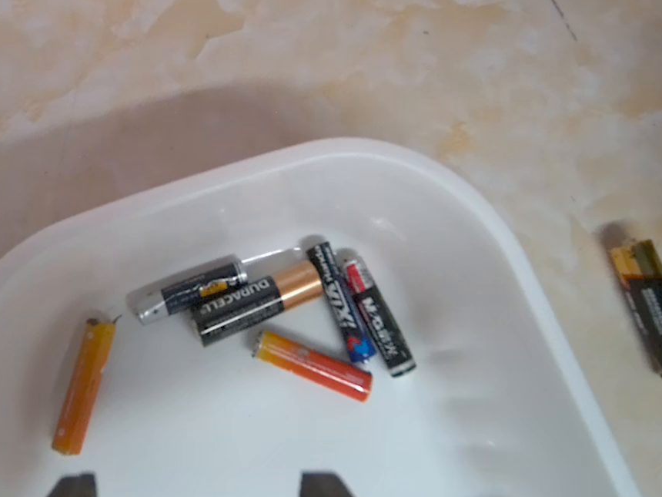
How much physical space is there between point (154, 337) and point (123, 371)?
0.016 m

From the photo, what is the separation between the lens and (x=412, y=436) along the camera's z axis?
20.8 cm

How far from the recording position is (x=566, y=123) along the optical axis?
0.855 ft

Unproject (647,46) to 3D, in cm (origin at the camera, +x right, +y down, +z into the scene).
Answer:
(14.0, -8.9, 28.3)

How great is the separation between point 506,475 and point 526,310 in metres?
0.063

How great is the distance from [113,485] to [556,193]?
20.9cm

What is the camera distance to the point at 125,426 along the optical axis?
0.175 m

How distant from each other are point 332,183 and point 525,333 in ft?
0.214

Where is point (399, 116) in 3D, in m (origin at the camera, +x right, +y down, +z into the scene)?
(0.027, -0.054, 0.237)

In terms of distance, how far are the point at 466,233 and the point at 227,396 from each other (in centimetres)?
9.5

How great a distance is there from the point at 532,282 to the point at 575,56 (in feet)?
0.500

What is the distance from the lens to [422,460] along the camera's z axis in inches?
8.19

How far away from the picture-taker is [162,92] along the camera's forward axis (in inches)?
8.12

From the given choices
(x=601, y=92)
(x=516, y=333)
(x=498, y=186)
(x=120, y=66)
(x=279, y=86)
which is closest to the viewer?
(x=516, y=333)

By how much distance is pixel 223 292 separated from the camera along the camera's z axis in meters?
0.189

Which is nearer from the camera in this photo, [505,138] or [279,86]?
[279,86]

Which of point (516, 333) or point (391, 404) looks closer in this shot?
point (516, 333)

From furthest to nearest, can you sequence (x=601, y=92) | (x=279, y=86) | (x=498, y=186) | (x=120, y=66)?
(x=601, y=92), (x=498, y=186), (x=279, y=86), (x=120, y=66)

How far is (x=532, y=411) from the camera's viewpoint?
0.568 feet

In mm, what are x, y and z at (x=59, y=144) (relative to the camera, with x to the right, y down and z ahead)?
(-109, -39, 188)

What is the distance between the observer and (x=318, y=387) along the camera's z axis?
0.200 m

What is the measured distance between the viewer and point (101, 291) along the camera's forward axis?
17.6cm

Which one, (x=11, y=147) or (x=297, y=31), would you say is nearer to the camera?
(x=11, y=147)
